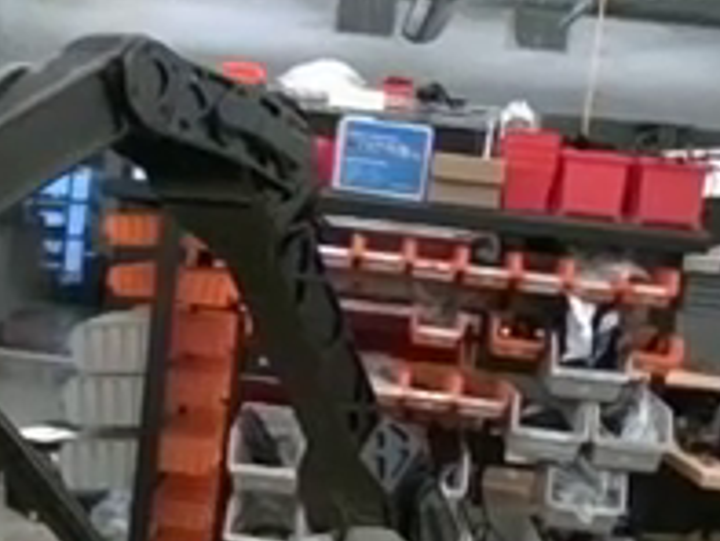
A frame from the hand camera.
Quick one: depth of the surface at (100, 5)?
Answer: 4.88 m.
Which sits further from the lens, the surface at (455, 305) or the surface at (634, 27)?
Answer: The surface at (634, 27) is more distant.
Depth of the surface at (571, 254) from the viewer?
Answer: 2.22 m or so.
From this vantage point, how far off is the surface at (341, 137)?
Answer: Depth: 2.22 m.
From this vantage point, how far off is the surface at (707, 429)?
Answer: Maybe 2.50 m.
